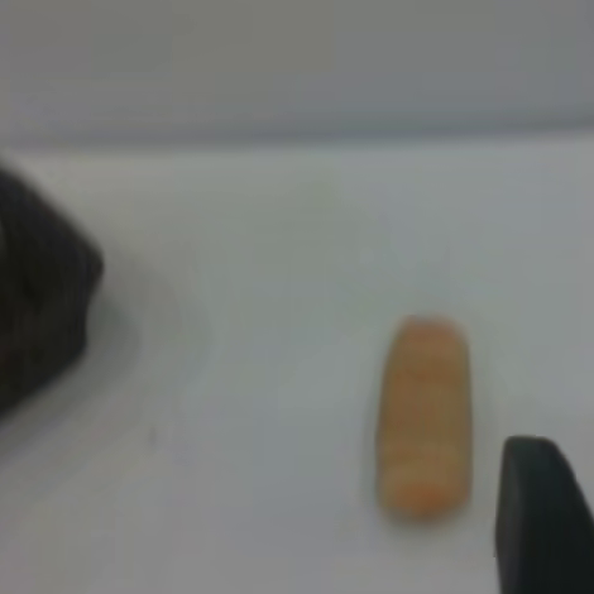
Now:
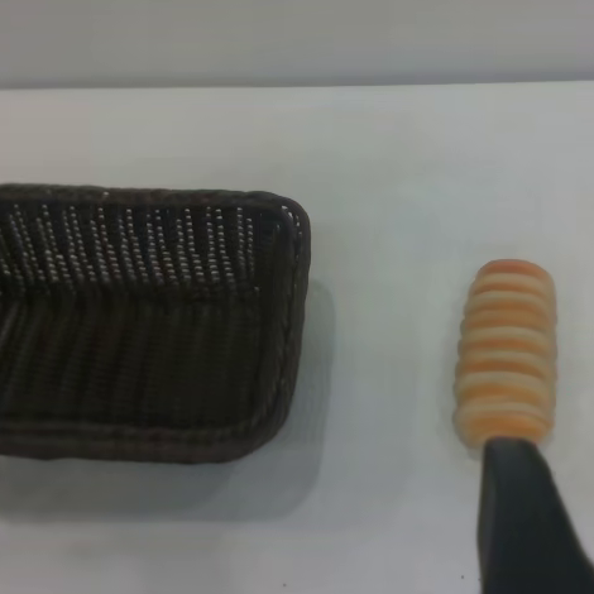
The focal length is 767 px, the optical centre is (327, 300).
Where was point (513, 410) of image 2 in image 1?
[431, 475]
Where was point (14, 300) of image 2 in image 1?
out of view
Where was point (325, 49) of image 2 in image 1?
[241, 126]
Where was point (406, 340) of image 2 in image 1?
[326, 409]
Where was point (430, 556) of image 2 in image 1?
out of view
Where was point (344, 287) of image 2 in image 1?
[264, 357]
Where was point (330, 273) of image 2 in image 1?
[250, 344]
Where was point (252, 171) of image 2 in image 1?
[170, 244]
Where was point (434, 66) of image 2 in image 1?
[346, 141]
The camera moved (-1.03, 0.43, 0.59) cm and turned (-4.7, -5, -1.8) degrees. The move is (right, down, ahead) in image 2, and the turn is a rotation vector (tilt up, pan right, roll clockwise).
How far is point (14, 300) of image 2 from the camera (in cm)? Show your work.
Match in image 1: out of view, so can't triangulate
Depth ≈ 59.5 cm
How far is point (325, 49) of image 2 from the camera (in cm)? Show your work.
Match in image 1: (241, 126)
Lens distortion: small
With the camera's turn undone = (241, 126) rotated by (4.7, 5, 1.8) degrees = (314, 58)
Parallax in x = 314 - 325 = -11 px
Pixels from centre = 314 - 327 = -13 px
Depth = (focal length * move right - pixels from centre * move ahead) / parallax = (767 * (-1.03) - (-13) * 0.59) / (-11) = (-790.01 - (-7.67)) / (-11) = -782.34 / (-11) = 71.1 cm
